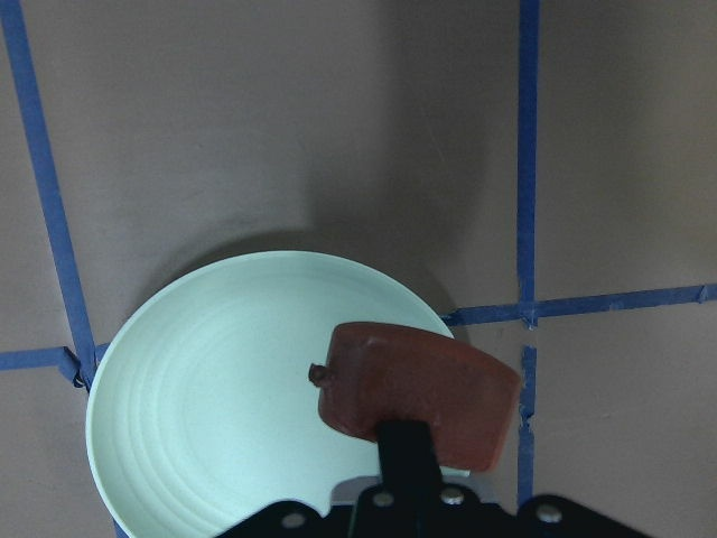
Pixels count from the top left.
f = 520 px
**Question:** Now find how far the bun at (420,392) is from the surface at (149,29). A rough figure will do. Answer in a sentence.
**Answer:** The vector from the surface at (149,29) to the bun at (420,392) has a length of 0.21 meters.

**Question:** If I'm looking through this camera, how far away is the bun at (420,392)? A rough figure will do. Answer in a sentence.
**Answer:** The distance from the camera to the bun at (420,392) comes out to 0.16 meters.

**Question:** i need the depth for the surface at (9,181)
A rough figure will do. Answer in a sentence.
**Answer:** The estimated depth of the surface at (9,181) from the camera is 0.25 meters.

